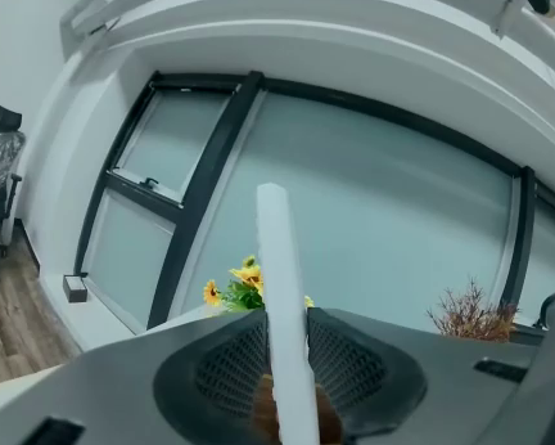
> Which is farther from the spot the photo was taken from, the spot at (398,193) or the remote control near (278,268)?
the spot at (398,193)
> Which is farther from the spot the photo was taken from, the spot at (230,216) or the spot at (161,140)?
the spot at (161,140)
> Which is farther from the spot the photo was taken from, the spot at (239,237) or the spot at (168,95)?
the spot at (168,95)
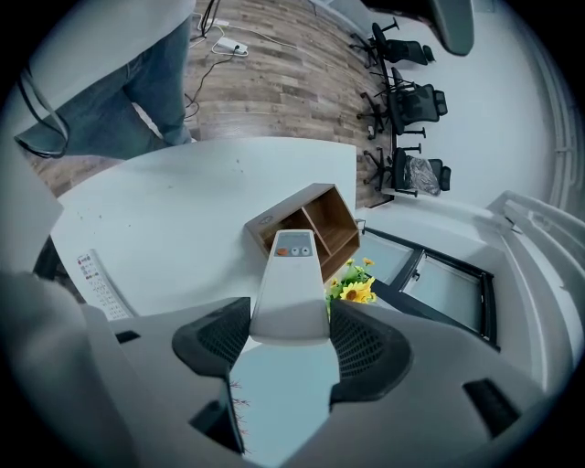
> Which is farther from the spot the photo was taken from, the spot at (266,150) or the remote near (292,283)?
the spot at (266,150)
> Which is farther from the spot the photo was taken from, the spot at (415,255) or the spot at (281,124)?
the spot at (415,255)
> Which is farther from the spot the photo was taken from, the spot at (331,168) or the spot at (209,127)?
the spot at (209,127)
